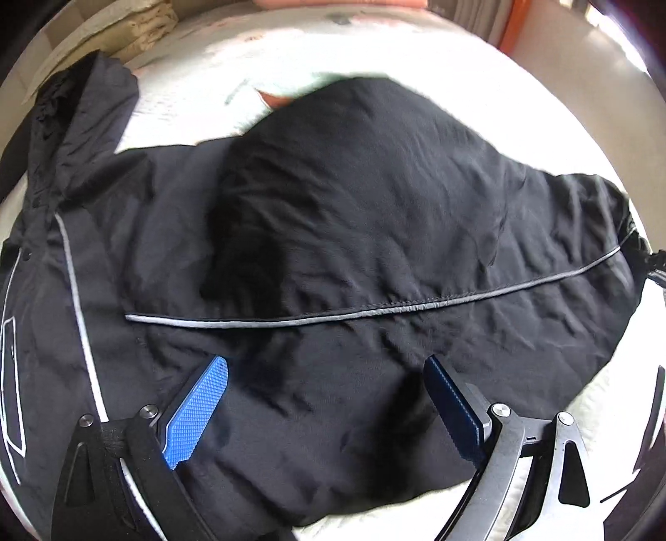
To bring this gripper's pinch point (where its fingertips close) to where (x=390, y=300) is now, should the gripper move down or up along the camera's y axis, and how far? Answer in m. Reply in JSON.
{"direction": "up", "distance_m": 0.027}

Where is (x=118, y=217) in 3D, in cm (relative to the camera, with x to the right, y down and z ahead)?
(-17.6, -5.6, 15.6)

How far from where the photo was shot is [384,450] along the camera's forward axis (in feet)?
0.329

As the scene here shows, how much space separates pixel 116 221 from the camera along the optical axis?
0.155 meters

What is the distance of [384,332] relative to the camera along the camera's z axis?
121 mm

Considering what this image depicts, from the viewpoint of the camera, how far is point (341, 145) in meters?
0.115

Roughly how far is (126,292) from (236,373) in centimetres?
9.5

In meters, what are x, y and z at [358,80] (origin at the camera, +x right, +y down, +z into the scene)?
(0.016, -0.114, 0.110)

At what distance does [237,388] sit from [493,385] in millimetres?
137

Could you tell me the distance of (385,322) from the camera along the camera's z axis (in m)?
0.122

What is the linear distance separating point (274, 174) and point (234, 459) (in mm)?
140

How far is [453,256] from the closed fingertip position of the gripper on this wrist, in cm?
8.7

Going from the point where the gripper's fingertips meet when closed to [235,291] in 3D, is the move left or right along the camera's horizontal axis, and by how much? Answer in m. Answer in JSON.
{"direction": "left", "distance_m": 0.048}

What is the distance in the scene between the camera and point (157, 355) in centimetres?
11.6

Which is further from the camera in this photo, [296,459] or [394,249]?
[394,249]

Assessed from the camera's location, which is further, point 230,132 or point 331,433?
point 230,132

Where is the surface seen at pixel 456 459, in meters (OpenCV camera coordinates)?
(0.063, 0.087, 0.095)

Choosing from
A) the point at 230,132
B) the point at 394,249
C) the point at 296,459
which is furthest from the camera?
the point at 230,132

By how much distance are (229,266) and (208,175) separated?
0.266 feet

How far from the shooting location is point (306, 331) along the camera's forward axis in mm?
118

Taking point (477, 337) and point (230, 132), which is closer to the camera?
point (477, 337)

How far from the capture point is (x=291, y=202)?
0.393 ft

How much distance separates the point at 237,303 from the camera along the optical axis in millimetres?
124

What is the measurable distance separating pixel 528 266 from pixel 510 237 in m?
0.026

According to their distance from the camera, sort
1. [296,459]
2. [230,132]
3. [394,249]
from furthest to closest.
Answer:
1. [230,132]
2. [394,249]
3. [296,459]

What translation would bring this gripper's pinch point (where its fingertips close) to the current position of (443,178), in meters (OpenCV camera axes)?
(0.067, -0.097, 0.000)

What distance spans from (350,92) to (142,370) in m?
0.191
